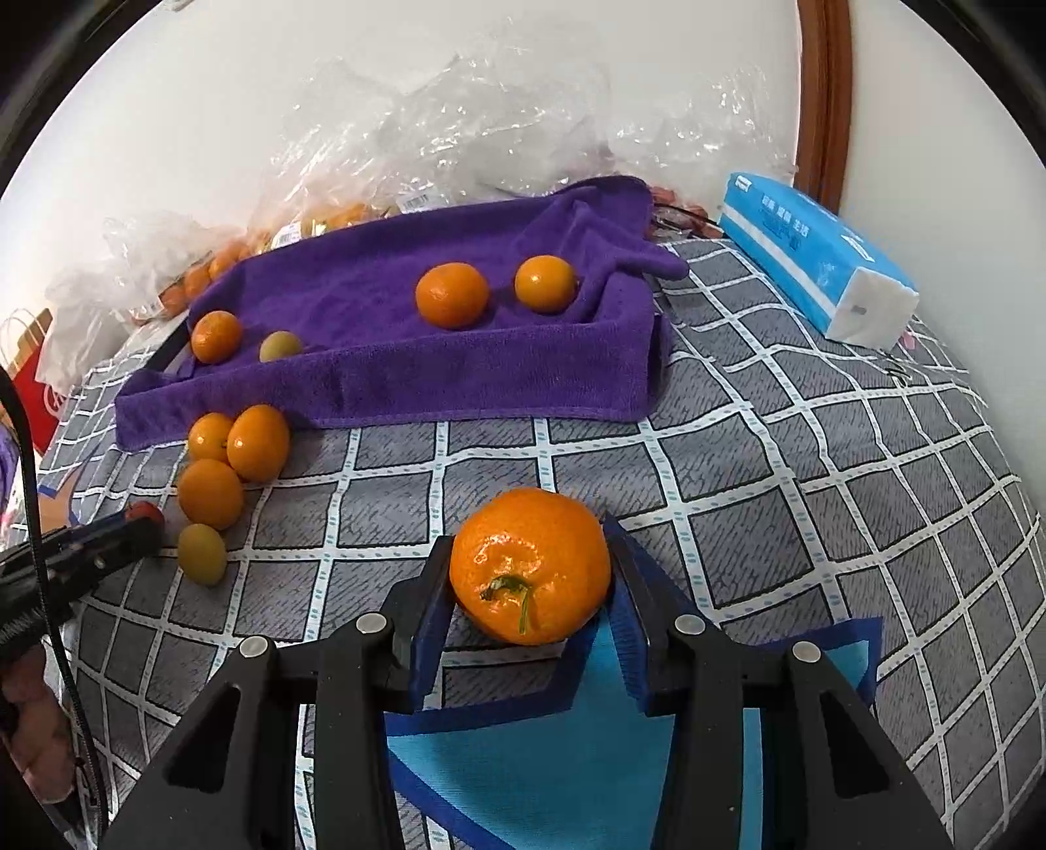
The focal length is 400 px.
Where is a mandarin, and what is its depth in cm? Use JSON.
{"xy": [529, 565], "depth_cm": 8.8}
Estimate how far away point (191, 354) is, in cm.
22.3
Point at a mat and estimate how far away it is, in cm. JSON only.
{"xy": [751, 458], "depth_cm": 13.3}
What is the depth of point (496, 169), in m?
0.292
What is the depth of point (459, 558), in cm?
9.6
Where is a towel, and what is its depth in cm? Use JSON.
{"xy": [406, 326], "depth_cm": 21.8}
